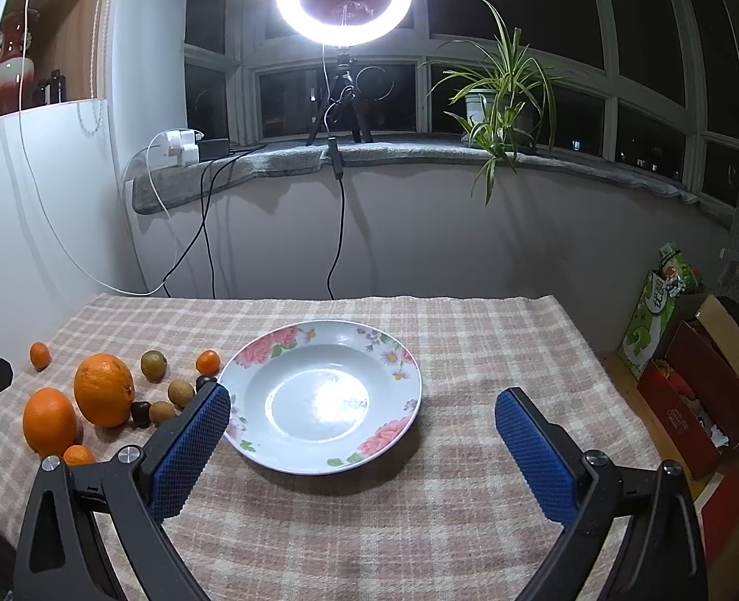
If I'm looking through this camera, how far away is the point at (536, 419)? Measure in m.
Around 0.082 m
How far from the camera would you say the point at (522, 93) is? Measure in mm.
Around 403 mm
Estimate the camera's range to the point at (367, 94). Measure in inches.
Around 42.6 in
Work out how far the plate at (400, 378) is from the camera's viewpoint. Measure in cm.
Around 27.3 cm
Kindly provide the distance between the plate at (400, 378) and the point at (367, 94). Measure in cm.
Around 119.6 cm
